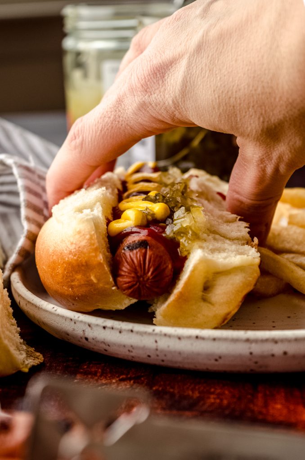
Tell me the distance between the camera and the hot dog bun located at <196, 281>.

The distance from the camera to the hot dog bun located at <196, 281> is 11.2 inches.

